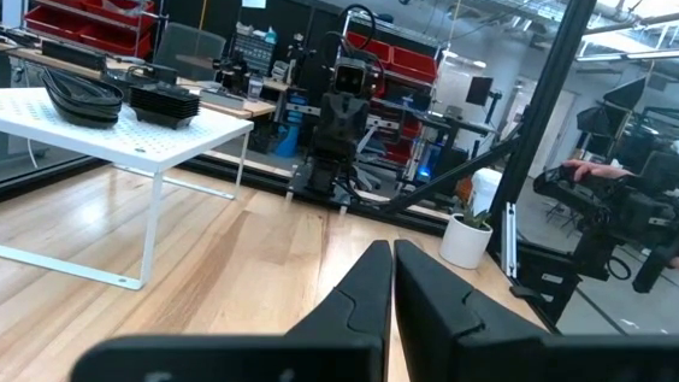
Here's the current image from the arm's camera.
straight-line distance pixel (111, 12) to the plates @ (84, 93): 375.0 cm.
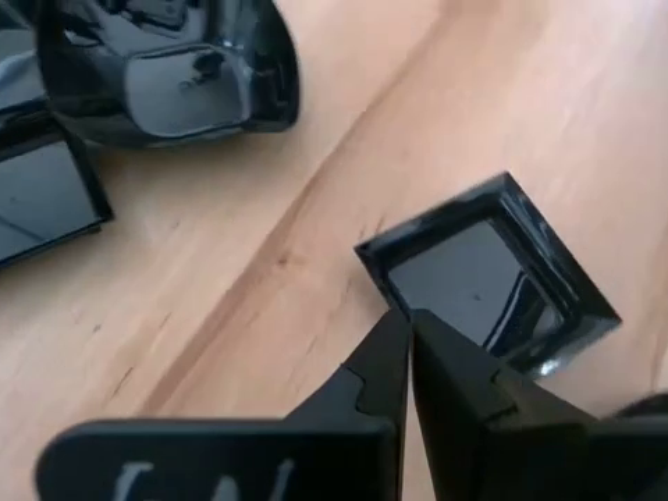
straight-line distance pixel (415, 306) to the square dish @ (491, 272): 3.0 cm.
